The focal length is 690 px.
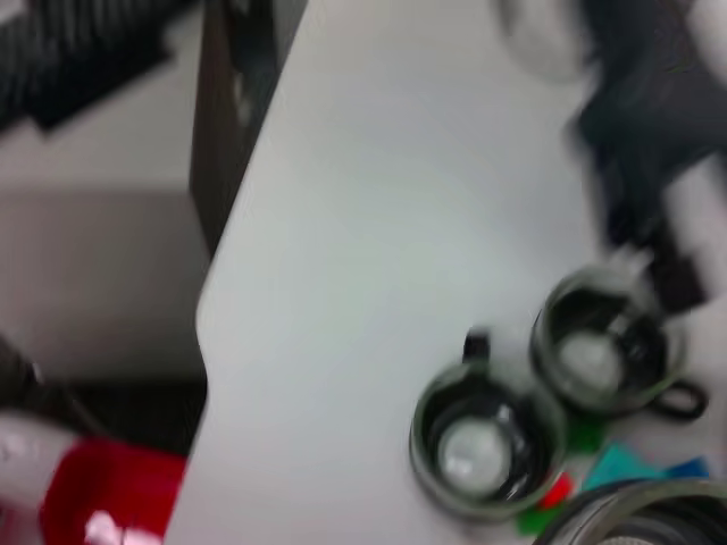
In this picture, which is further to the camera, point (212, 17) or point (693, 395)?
point (212, 17)

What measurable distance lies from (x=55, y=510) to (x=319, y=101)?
569 millimetres

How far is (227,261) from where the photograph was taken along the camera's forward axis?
1.394 feet

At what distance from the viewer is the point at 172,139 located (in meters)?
0.721

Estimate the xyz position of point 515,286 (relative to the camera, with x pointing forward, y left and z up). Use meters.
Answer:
(0.425, -0.089, -0.007)

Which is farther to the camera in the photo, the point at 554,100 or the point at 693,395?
the point at 554,100

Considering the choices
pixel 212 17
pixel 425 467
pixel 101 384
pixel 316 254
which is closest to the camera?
pixel 425 467

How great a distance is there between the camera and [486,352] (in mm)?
369

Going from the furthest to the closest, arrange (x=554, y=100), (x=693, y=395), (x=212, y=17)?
(x=212, y=17)
(x=554, y=100)
(x=693, y=395)

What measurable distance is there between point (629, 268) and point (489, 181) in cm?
10.5

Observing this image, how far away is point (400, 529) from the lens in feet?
1.180

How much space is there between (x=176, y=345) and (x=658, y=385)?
0.787m

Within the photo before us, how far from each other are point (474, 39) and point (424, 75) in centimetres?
5.1

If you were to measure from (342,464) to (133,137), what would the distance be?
482 millimetres

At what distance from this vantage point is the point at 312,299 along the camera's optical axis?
16.39 inches

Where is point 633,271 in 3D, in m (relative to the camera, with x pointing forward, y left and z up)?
(0.429, -0.163, 0.003)

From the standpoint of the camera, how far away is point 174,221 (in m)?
0.754

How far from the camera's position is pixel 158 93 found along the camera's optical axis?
745mm

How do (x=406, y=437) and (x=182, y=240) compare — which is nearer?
(x=406, y=437)

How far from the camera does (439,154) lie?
1.528ft

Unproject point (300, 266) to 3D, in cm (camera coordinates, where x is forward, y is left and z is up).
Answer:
(42.6, 4.3, 0.6)

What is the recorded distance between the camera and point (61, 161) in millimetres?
701
